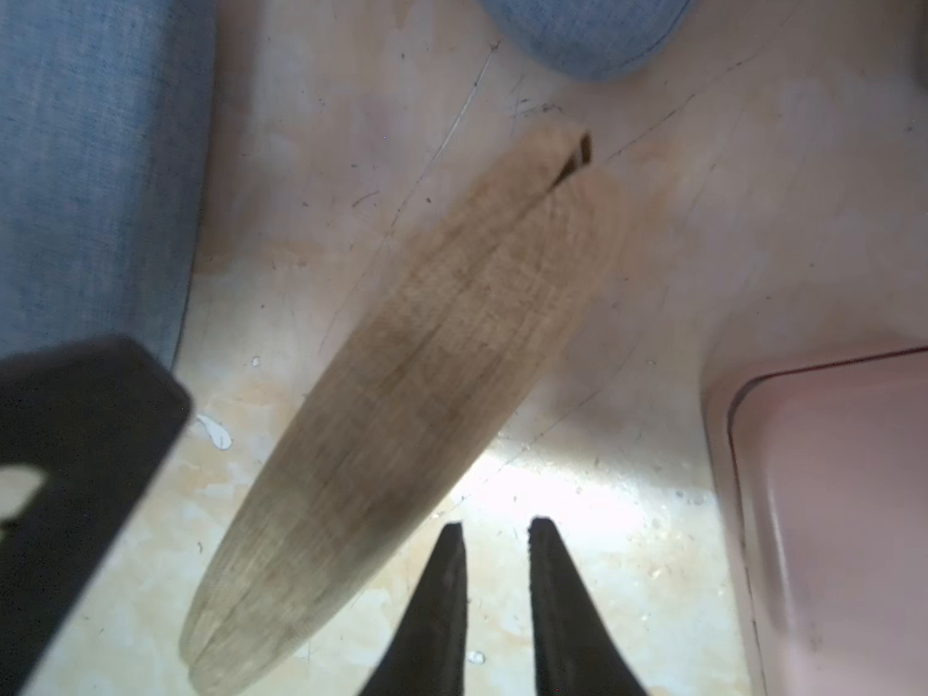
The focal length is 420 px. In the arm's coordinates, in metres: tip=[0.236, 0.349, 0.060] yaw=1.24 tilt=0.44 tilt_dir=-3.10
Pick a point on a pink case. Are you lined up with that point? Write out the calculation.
Pink case: at (898, 518)
Going straight down, the gripper lands at: (517, 469)
Error right in the image ≈ 0.097 m
Error up in the image ≈ 0.006 m (measured parallel to the ground, though from here the point appears below the landing spot)
Image right, in the arm's axes = (cos(yaw), sin(yaw)) = (cos(1.24), sin(1.24)) = (0.325, 0.946)
Image up, in the arm's axes = (-sin(yaw), cos(yaw)) = (-0.946, 0.325)
Move = error right × image right + error up × image up = 0.097 × (0.325, 0.946) + 0.006 × (-0.946, 0.325) = (0.026, 0.094) m
New position = tip + move = (0.236, 0.349) + (0.026, 0.094) = (0.262, 0.443) m
Distance to move = √(0.026² + 0.094²) = 0.098 m
Lined up (within 0.02 m)? 0.098 ≥ 0.02, so no
